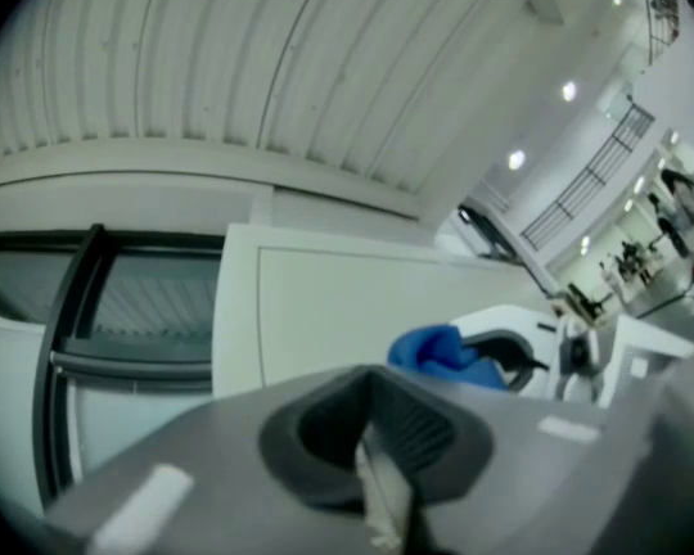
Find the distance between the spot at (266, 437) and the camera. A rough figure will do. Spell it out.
Four centimetres.
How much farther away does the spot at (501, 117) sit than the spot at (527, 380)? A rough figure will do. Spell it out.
Seventy-one centimetres.
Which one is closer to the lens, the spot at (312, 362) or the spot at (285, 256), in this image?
The spot at (312, 362).
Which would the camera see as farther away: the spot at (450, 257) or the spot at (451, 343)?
The spot at (450, 257).
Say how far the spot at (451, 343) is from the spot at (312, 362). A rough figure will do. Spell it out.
Nine centimetres.
